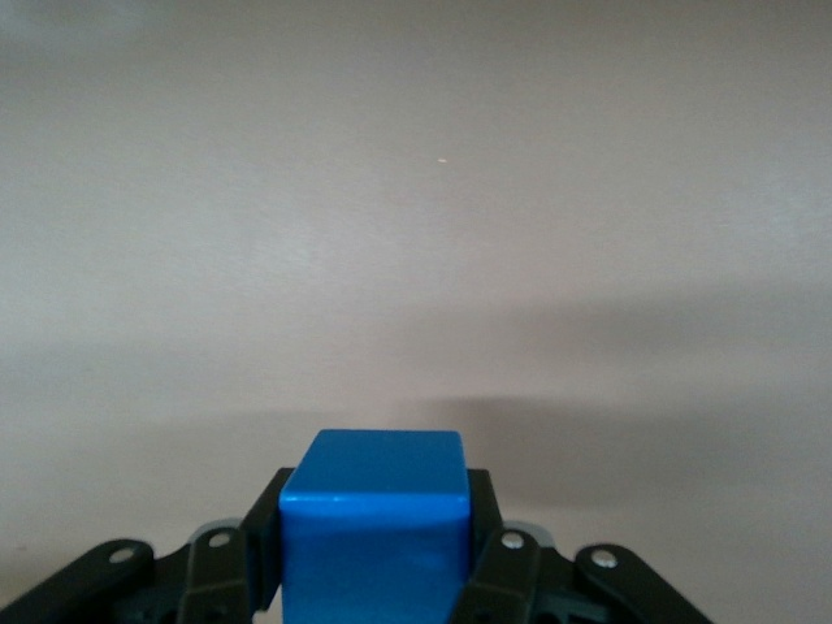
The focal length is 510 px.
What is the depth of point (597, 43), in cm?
24.1
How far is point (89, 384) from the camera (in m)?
0.282
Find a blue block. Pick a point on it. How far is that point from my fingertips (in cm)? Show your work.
Where the fingertips would meet: pixel (386, 497), depth ≈ 16.4 cm
Blue block: pixel (373, 501), depth ≈ 12.4 cm
Forward = object depth - fingertip depth = 12.4 - 16.4 = -4.0 cm
Right of the fingertips ≈ 0.0 cm
Down from the fingertips ≈ -1.3 cm
Straight-line distance = √(forward² + right² + down²) = √((-4.0)² + 0.0² + (-1.3)²) = 4.2 cm
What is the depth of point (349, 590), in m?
0.125
